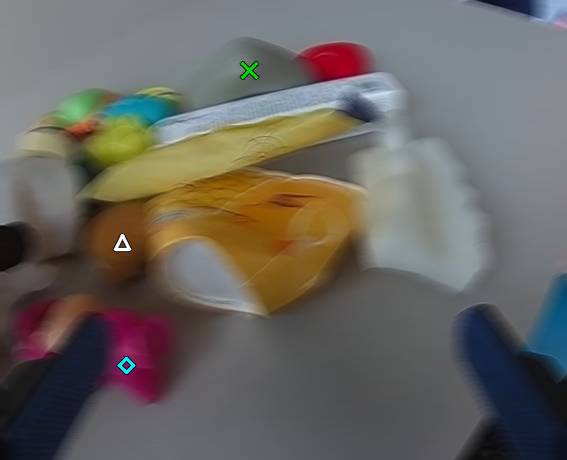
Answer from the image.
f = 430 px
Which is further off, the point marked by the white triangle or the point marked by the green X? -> the point marked by the green X
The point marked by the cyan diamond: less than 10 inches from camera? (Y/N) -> Y
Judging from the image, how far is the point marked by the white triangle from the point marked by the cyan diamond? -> 2.4 inches
